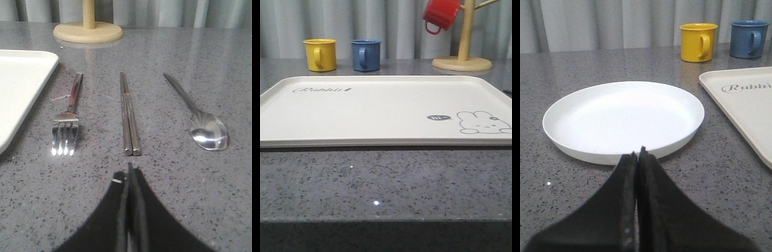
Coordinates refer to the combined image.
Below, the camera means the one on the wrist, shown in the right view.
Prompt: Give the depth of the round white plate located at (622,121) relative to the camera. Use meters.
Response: 0.323 meters

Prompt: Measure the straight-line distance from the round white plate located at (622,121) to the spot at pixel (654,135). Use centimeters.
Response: 5.5 centimeters

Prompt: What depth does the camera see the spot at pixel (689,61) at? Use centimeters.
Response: 55.9 centimeters

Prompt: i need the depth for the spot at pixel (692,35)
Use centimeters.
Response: 52.6 centimeters

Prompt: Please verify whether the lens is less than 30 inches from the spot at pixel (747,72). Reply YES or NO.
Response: YES

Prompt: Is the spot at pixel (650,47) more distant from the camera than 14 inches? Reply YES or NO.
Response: YES

